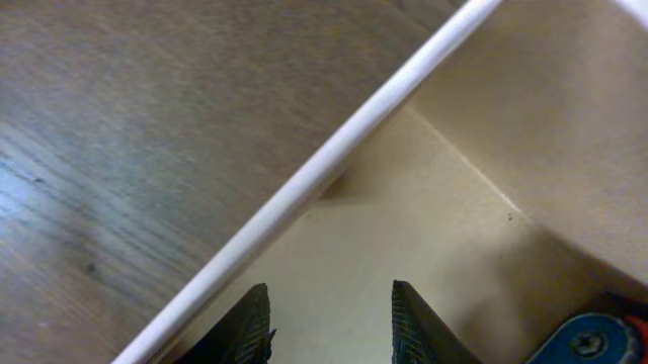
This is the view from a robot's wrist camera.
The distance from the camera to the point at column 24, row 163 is 14.4 cm.
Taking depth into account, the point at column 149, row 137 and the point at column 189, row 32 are 5.0 cm apart.
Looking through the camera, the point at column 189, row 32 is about 14.6 cm away.
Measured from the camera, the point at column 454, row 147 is 14.0 cm away.
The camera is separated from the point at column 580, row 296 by 13.7 cm.
